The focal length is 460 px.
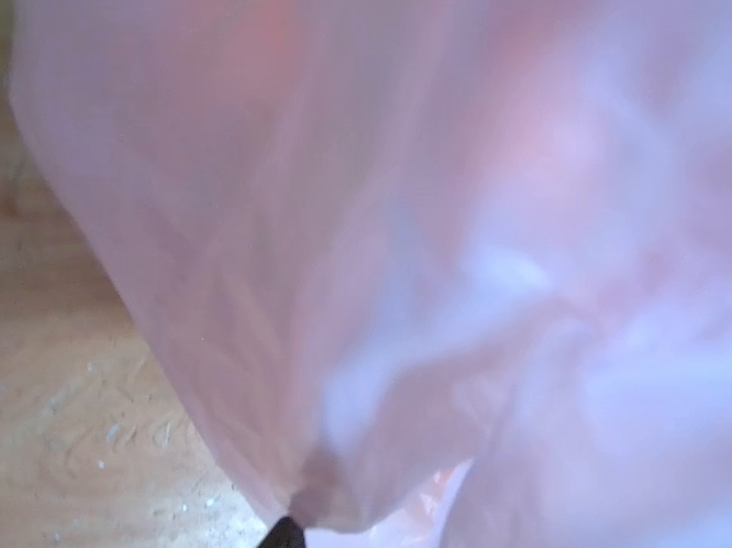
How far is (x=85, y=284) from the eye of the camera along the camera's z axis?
0.20 m

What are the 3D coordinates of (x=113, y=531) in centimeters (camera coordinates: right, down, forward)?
(-9.9, 9.7, 20.3)

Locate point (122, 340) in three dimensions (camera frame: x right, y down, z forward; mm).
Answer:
(-96, 25, 204)

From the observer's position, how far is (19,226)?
19.8 cm

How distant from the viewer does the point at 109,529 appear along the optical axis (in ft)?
0.66

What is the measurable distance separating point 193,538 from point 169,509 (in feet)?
0.05

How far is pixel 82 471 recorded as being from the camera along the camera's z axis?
0.20 metres

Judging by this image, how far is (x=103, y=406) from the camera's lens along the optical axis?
0.666ft

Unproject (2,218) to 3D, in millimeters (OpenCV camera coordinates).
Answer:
(-134, -19, 197)

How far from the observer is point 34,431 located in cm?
19.8

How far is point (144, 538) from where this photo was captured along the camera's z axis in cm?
20.5

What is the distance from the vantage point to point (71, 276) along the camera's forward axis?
0.20 meters

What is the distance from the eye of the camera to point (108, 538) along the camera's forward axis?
20.3 centimetres
